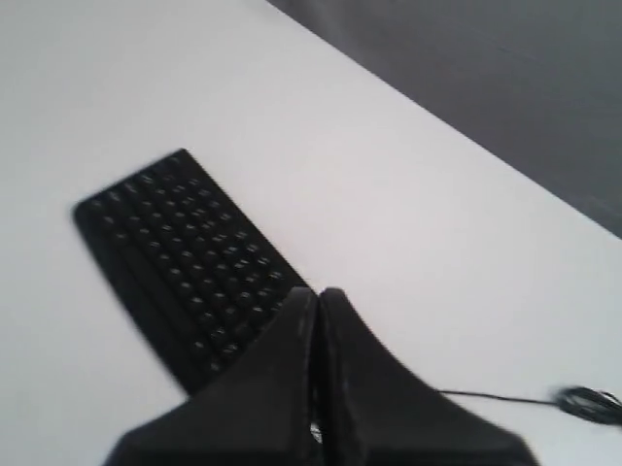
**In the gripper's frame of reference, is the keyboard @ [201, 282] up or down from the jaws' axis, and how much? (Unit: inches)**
down by 5.8

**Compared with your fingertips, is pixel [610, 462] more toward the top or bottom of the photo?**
bottom

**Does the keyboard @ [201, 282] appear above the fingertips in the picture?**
yes

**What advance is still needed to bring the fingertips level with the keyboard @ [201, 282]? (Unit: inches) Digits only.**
12.1

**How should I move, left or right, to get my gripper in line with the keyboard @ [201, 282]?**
left

